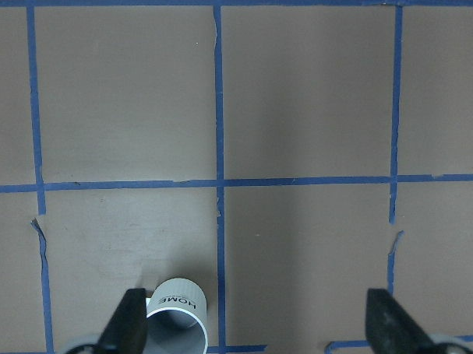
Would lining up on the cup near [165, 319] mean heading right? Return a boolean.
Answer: false
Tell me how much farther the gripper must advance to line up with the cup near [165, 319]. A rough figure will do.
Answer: 13 inches
